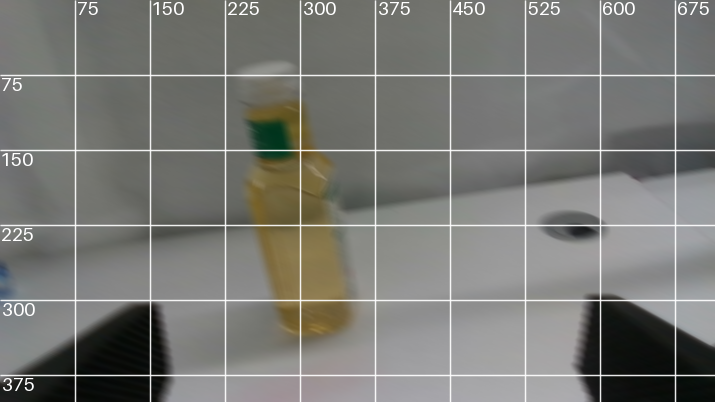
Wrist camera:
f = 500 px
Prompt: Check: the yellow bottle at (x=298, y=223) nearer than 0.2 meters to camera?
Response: nope

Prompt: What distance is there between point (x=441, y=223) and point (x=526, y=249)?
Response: 0.10 meters

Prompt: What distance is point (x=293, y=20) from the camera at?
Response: 0.51 meters

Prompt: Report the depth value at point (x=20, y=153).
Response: 0.54 meters

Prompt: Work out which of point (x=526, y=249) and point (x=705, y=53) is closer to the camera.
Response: point (x=526, y=249)

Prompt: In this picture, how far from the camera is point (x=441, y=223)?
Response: 0.53 meters

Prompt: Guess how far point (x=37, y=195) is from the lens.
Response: 0.57 meters

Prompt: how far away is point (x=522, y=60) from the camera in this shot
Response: 0.55 meters

